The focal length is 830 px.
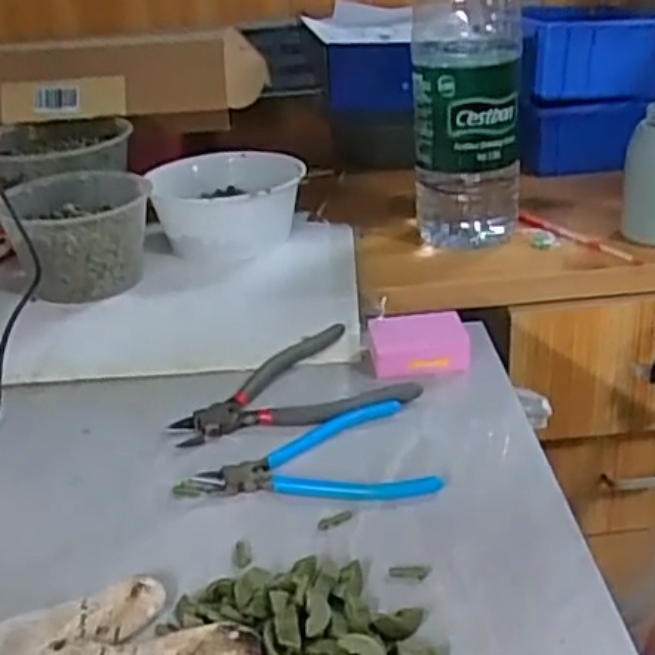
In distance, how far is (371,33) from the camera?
1.207m

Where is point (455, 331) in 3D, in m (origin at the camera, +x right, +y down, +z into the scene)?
(0.101, 0.003, 0.653)

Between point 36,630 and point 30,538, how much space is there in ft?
0.316

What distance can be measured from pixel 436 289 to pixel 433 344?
14.5 cm

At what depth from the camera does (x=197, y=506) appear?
1.698ft

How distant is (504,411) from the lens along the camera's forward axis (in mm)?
576

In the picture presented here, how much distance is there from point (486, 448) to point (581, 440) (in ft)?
1.131

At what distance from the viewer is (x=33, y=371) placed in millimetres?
683

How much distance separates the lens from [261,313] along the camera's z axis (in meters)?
0.724

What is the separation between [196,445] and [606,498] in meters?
0.518

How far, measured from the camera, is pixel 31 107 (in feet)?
3.171

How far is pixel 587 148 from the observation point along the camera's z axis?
99.3 cm

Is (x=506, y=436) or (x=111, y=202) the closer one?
(x=506, y=436)

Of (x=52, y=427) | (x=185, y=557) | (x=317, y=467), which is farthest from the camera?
(x=52, y=427)

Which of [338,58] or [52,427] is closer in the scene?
[52,427]

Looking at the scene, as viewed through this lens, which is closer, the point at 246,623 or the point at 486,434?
the point at 246,623

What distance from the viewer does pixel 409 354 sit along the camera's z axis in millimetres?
630

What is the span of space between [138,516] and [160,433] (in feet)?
0.297

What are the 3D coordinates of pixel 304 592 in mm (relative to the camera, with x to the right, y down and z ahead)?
(-12, 137, 427)

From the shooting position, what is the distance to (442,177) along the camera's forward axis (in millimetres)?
822

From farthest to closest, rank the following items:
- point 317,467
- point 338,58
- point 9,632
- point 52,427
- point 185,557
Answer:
point 338,58 → point 52,427 → point 317,467 → point 185,557 → point 9,632

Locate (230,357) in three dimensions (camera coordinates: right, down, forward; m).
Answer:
(-0.080, 0.025, 0.683)

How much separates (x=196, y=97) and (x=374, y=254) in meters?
0.403
